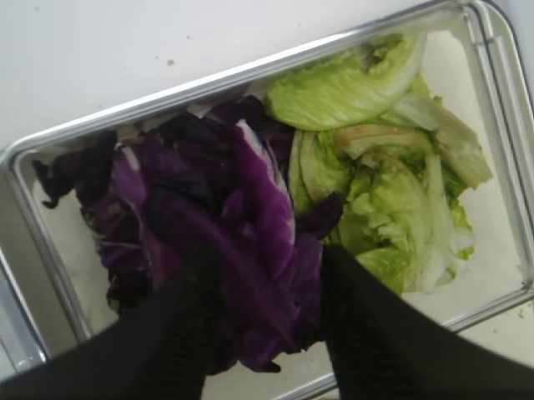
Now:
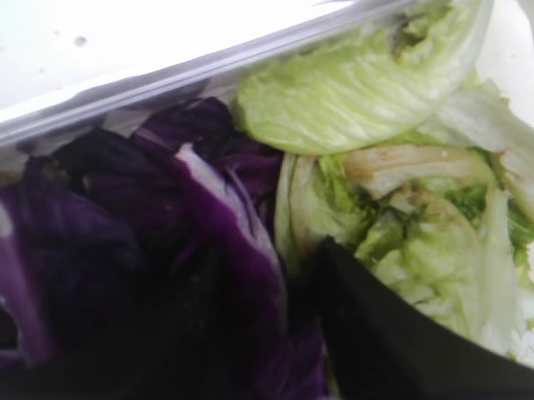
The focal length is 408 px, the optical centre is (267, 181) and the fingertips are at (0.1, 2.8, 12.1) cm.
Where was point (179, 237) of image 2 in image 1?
[230, 183]
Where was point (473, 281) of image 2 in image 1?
[417, 212]
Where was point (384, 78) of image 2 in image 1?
[357, 84]
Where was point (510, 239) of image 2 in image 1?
[444, 188]
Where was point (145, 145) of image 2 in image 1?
[211, 123]
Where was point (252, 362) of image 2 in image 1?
[273, 260]
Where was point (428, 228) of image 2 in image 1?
[385, 177]
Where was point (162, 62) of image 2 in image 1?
[222, 74]
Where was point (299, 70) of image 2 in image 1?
[305, 78]
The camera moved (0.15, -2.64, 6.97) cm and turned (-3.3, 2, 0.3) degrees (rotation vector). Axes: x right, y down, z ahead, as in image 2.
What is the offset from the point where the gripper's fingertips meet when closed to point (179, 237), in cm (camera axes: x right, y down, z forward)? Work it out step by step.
Match in image 1: (230, 183)
Lens distortion: small
Corrected for the turn = (230, 183) rotated by (3.3, -2, -0.3) degrees = (215, 160)
Disparity in y = 160 - 237 = -77 px
Pixels from centre = 160 - 181 = -21 px
Depth = (focal length · move down - pixels from centre · move ahead) / disparity = (408 · (-2.64) - (-21) · 6.97) / (-77) = (-1077.12 - (-146.37)) / (-77) = -930.75 / (-77) = 12.1 cm
Right of the camera = (x - centre x) · depth / focal length = (179 - 267) · 12.1 / 408 = -2.6 cm
Down from the camera = (y - centre y) · depth / focal length = (237 - 181) · 12.1 / 408 = 1.7 cm
Offset = (right, down, depth) - fingertips = (-2.6, 1.7, 12.1) - (0.1, 2.8, 12.1) = (-2.7, -1.1, 0.0) cm
Would the fingertips close on that exact spot? maybe
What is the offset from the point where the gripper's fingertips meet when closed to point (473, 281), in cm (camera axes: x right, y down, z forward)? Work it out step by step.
Match in image 1: (417, 212)
Lens distortion: small
Corrected for the turn = (417, 212) rotated by (3.3, -2, -0.3) degrees = (401, 187)
Disparity in y = 187 - 281 = -94 px
Pixels from centre = 187 - 181 = 6 px
Depth = (focal length · move down - pixels from centre · move ahead) / disparity = (408 · (-2.64) - 6 · 6.97) / (-94) = (-1077.12 - 41.82) / (-94) = -1118.94 / (-94) = 11.9 cm
Right of the camera = (x - centre x) · depth / focal length = (473 - 267) · 11.9 / 408 = 6.0 cm
Down from the camera = (y - centre y) · depth / focal length = (281 - 181) · 11.9 / 408 = 2.9 cm
Offset = (right, down, depth) - fingertips = (6.0, 2.9, 11.9) - (0.1, 2.8, 12.1) = (5.9, 0.1, -0.2) cm
Would the fingertips close on that exact spot? no
